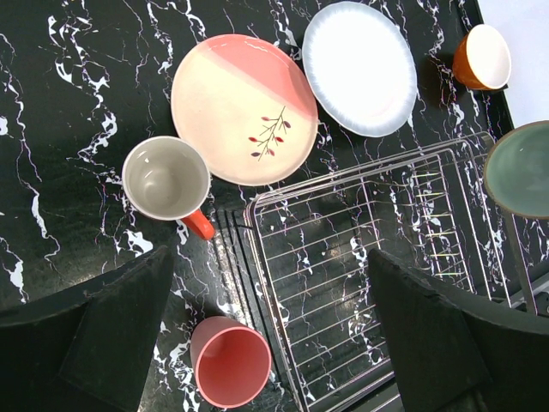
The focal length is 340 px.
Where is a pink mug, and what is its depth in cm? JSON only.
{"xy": [229, 352], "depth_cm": 41.1}
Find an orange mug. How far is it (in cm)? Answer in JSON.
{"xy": [481, 66], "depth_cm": 60.7}
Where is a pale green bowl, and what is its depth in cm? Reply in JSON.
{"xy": [517, 162], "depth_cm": 43.3}
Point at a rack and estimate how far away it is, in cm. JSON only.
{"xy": [414, 205], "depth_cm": 57.5}
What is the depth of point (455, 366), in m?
0.08
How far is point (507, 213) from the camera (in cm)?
66.0
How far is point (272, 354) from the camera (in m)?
0.46
